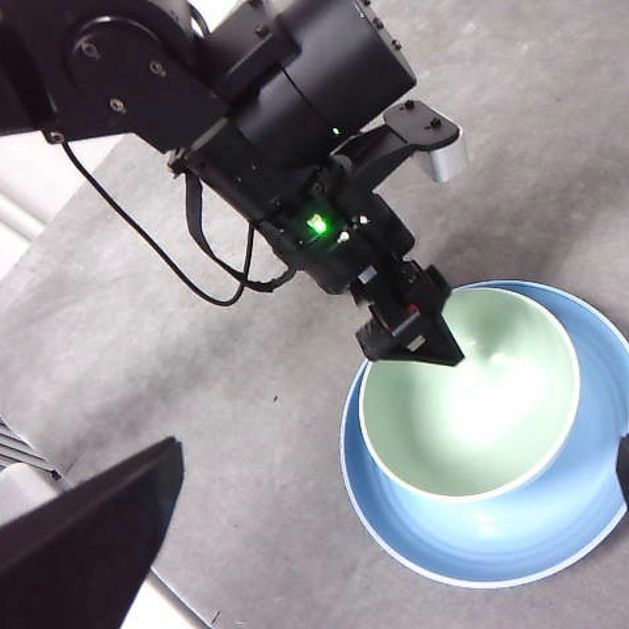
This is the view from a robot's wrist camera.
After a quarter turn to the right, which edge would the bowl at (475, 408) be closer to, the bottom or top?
Bottom.

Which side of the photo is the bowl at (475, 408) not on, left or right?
Left.

